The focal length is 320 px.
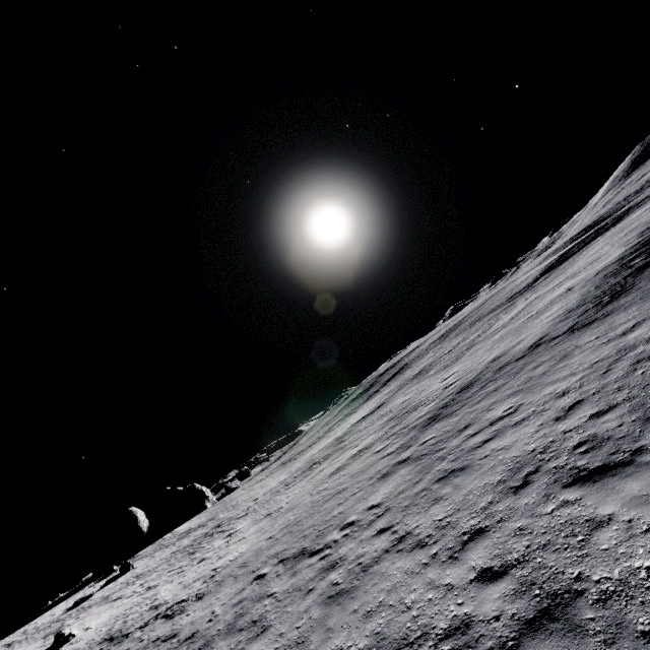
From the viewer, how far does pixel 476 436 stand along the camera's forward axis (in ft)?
32.9

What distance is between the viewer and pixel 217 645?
8656 mm

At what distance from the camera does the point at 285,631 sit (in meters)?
7.27

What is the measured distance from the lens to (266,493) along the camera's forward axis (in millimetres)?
35344

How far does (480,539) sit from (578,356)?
7378mm

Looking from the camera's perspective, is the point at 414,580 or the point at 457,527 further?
the point at 457,527

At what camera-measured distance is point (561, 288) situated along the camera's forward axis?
21516mm

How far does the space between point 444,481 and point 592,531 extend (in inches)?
181

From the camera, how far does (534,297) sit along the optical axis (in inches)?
1044

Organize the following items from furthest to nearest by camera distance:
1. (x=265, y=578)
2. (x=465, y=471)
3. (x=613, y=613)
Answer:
1. (x=265, y=578)
2. (x=465, y=471)
3. (x=613, y=613)

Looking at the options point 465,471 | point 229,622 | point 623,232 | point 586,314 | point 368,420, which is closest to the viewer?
point 465,471

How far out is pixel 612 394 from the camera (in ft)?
23.0

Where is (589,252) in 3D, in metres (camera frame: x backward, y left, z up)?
(-26.64, -21.69, 5.95)

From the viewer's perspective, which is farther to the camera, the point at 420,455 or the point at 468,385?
the point at 468,385

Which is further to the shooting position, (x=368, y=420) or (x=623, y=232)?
(x=368, y=420)

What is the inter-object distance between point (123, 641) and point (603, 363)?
21.5 metres

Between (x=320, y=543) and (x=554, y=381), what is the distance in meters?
8.97

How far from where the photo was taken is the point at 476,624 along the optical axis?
170 inches

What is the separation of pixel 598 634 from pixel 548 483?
2.83m

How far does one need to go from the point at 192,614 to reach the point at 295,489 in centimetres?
1320

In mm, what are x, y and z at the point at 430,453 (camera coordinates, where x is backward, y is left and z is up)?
(-11500, -3720, -4546)

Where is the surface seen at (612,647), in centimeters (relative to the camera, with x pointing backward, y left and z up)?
(-315, -279, -312)

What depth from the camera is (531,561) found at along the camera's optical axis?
183 inches
